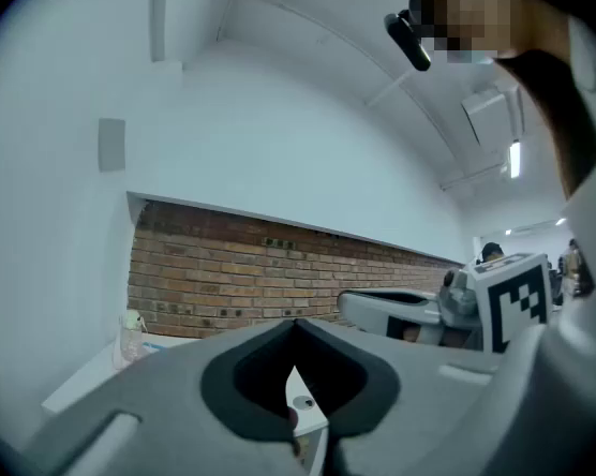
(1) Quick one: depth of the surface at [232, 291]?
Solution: roughly 795 mm
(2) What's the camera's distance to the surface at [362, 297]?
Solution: roughly 154 mm
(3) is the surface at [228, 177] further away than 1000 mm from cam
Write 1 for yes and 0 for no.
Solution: 0
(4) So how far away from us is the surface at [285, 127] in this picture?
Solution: roughly 951 mm
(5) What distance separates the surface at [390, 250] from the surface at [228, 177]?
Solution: roughly 1555 mm
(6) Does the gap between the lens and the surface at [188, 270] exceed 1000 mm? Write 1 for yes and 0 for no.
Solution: 0
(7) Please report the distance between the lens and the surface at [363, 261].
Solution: roughly 1292 mm
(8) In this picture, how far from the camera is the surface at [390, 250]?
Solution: roughly 1513 mm
